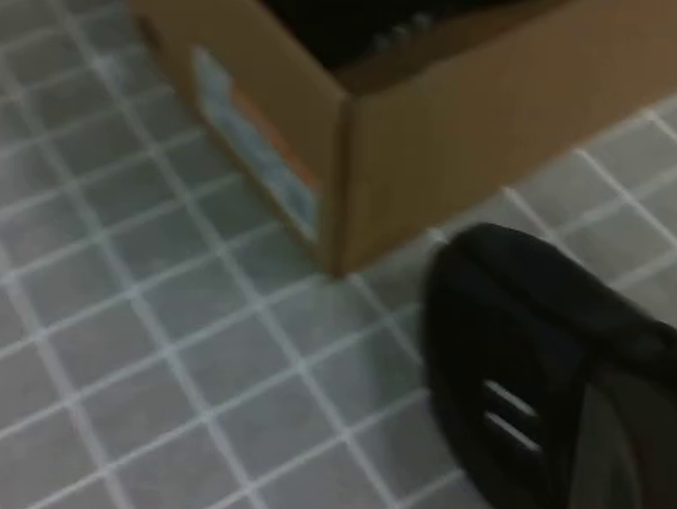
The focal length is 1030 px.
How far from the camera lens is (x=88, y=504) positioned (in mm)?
416

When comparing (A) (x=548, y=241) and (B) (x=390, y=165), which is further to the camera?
(A) (x=548, y=241)

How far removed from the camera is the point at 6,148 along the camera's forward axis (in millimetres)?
524

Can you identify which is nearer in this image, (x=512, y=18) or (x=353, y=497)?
(x=353, y=497)

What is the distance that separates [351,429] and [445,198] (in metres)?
0.118

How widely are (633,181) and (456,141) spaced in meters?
0.121

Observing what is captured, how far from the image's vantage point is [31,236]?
492 mm

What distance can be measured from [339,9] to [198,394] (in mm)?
215

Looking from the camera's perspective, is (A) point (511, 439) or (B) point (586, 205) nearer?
(A) point (511, 439)

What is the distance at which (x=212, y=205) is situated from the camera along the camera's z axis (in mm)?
508

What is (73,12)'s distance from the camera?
58.6 centimetres

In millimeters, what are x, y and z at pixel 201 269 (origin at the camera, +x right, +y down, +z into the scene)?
(-64, 7, 485)

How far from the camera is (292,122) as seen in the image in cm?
42.9

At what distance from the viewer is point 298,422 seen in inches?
17.35

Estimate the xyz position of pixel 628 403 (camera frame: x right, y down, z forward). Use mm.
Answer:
(28, 14, 103)

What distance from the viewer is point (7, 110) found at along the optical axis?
54.0 cm

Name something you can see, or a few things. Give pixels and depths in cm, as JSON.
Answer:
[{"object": "box", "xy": [406, 133], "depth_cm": 41.6}]

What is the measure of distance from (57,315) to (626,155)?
0.290 metres
